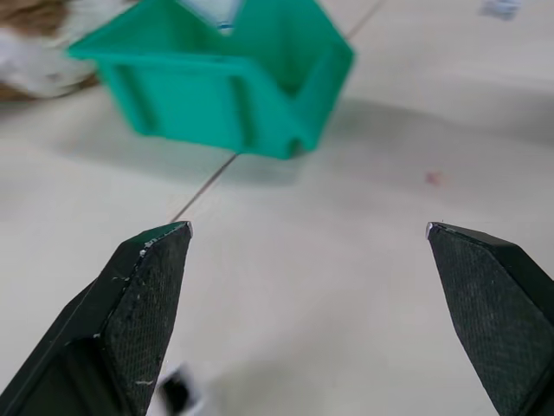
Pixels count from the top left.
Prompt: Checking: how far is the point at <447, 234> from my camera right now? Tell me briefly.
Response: Depth: 9.3 cm.

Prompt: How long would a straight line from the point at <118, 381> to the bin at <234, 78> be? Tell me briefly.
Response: ~19.7 cm

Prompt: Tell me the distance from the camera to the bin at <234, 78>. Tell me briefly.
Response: I'd say 22.0 cm.

